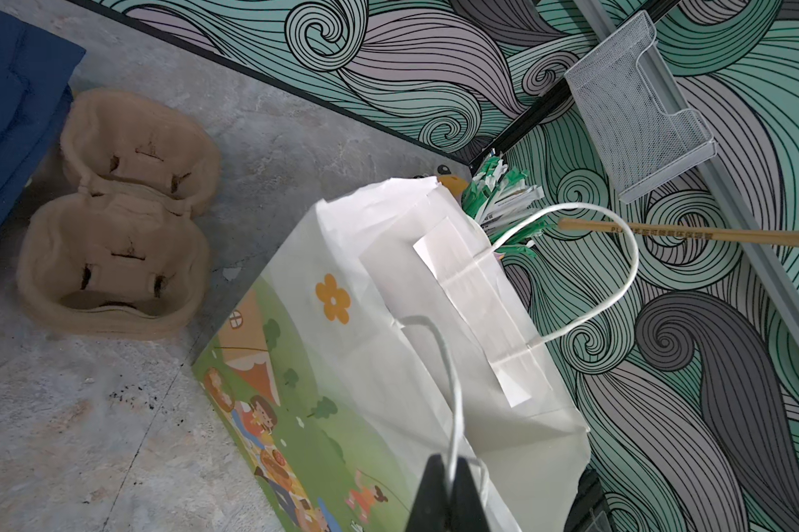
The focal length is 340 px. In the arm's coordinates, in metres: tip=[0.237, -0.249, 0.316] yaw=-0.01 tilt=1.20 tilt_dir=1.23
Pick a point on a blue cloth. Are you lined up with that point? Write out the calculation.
Blue cloth: at (48, 58)
Going straight down, the gripper lands at: (202, 515)
Offset right in the picture ≈ -0.228 m
Offset up in the picture ≈ 0.286 m
Picture right, in the arm's axes = (cos(yaw), sin(yaw)) = (cos(-0.01), sin(-0.01)) = (1.000, -0.010)
Picture up, in the arm's axes = (-sin(yaw), cos(yaw)) = (0.010, 1.000)
Move = offset right · picture right + offset up · picture up = -0.228 · (1.000, -0.010) + 0.286 · (0.010, 1.000) = (-0.225, 0.288) m
Target = tip + move = (0.237, -0.249) + (-0.225, 0.288) = (0.012, 0.039) m
Distance to move = √((-0.225)² + 0.288²) = 0.365 m
Lined up (within 0.02 m)? 0.365 ≥ 0.02, so no
